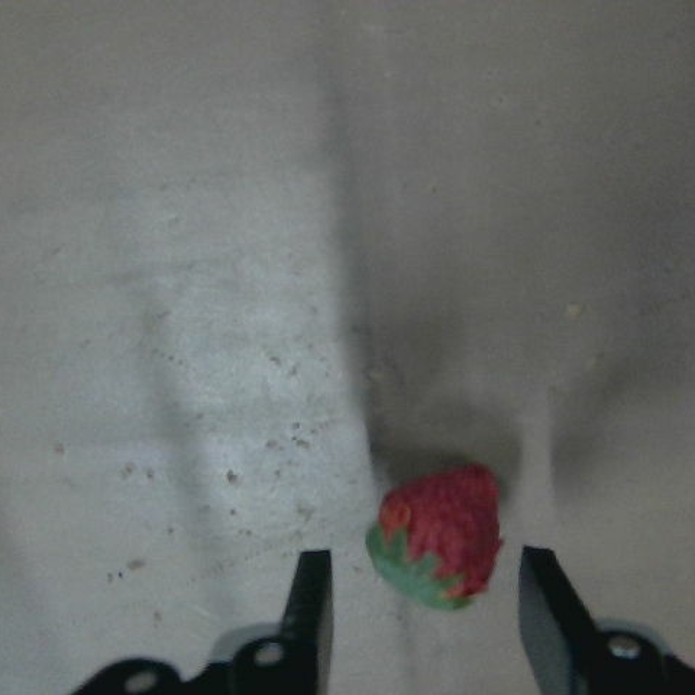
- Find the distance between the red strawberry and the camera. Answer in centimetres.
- Measured from the camera, the red strawberry is 15.7 cm away.
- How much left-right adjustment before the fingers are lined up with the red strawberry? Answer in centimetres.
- Centering the tool tip on the red strawberry calls for a sideways translation of 0.2 cm to the right.
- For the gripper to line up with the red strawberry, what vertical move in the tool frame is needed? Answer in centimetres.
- On the wrist cam picture, the red strawberry is away from where the fingers aim, vertically, by 1.3 cm up.
